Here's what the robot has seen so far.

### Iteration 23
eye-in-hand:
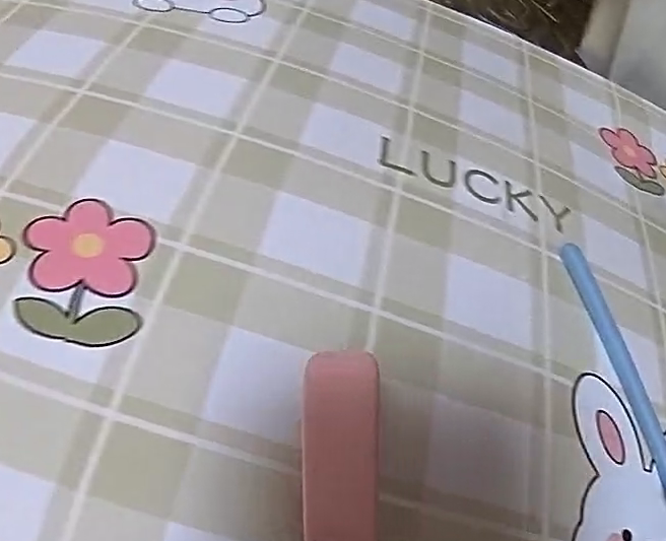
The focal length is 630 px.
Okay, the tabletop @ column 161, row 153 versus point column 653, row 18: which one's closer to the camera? tabletop @ column 161, row 153
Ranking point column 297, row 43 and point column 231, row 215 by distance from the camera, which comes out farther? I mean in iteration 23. point column 297, row 43

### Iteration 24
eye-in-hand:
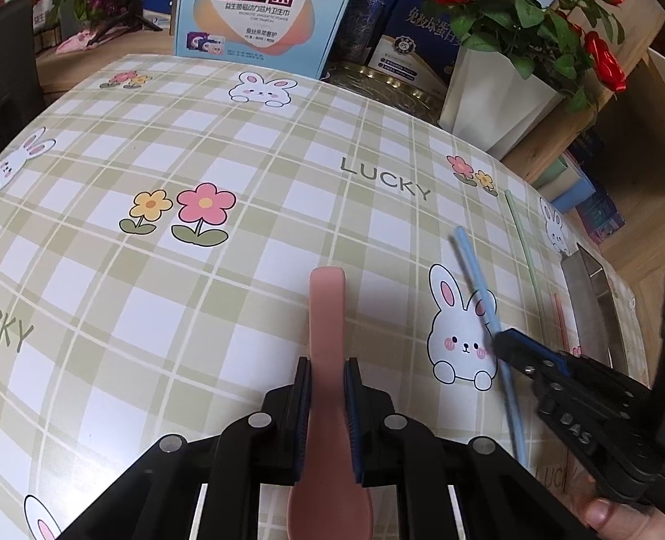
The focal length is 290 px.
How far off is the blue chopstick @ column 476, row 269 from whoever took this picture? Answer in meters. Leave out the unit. 0.226
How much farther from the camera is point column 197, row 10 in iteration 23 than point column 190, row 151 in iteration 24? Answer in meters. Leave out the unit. 0.085
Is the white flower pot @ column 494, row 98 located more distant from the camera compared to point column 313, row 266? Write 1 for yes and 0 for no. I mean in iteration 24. 1
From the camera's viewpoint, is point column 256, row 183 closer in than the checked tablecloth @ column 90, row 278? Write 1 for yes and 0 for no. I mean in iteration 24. 0
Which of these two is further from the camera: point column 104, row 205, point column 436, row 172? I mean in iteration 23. point column 436, row 172
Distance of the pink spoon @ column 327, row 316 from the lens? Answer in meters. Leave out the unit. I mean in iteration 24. 0.125
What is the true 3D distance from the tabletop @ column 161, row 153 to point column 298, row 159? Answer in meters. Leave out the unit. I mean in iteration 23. 0.052
